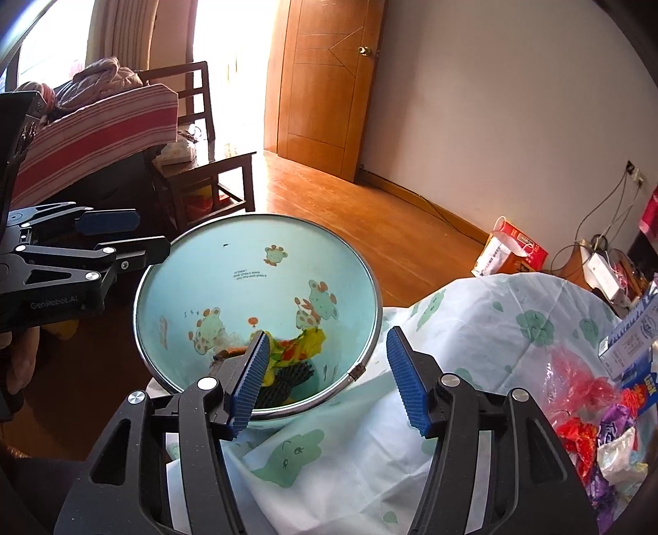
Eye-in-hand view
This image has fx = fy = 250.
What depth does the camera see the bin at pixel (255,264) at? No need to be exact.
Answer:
32 centimetres.
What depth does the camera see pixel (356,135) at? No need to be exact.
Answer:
155 centimetres.
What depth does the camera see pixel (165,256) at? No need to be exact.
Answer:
15 centimetres.
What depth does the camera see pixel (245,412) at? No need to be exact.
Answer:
7 centimetres.
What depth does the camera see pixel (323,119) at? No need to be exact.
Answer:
162 centimetres.
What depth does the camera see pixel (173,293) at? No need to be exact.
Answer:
24 centimetres.
